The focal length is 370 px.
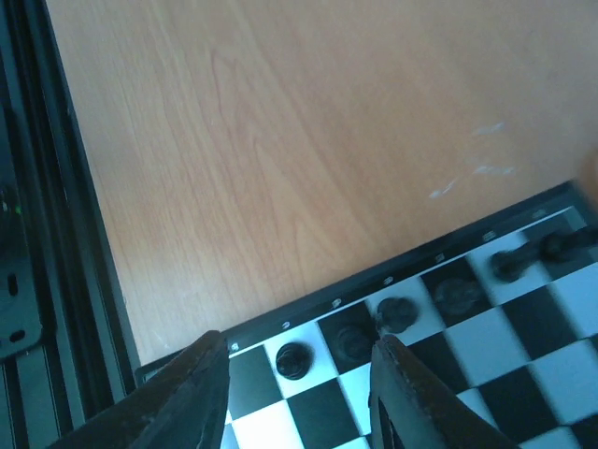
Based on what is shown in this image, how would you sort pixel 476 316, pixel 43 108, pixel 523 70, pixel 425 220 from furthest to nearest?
pixel 43 108 > pixel 523 70 > pixel 425 220 > pixel 476 316

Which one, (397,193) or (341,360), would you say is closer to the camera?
(341,360)

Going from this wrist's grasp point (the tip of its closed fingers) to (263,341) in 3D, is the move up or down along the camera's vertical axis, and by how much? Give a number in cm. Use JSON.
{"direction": "down", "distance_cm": 3.3}

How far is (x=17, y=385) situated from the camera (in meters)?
0.233

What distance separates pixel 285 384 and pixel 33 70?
335 mm

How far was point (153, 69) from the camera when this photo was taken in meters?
0.285

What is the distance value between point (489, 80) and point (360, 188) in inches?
4.73

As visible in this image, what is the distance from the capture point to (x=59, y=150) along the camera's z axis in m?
0.298

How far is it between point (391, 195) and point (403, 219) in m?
0.018

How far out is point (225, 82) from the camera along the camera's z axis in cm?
27.5

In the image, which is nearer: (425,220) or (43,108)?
(425,220)

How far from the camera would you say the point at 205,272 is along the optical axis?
238 mm

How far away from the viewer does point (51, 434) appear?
0.223m

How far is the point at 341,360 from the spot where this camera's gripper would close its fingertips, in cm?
11.4

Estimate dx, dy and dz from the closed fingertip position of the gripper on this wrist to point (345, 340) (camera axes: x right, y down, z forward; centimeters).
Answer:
(2.4, 3.0, 10.5)

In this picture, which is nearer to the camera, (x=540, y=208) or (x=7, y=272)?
(x=540, y=208)

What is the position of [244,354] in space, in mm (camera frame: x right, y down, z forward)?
(-31, 73, 206)

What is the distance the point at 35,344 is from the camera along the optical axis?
0.234 m

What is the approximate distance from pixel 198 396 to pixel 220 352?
17 mm

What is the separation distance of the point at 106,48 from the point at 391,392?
0.332 metres

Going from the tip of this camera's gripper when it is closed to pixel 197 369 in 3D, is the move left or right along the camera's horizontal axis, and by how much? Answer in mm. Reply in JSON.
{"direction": "left", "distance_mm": 21}

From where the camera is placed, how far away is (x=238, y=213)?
246mm

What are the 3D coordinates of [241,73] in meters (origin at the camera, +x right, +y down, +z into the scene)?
(-0.044, -0.113, 0.275)

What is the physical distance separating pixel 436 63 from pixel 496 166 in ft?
0.286

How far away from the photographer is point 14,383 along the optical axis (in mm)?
234

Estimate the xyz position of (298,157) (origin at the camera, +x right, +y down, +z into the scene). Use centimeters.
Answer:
(-0.1, -4.5, 25.2)

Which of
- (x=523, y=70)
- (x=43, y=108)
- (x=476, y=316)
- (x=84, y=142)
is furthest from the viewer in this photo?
(x=43, y=108)
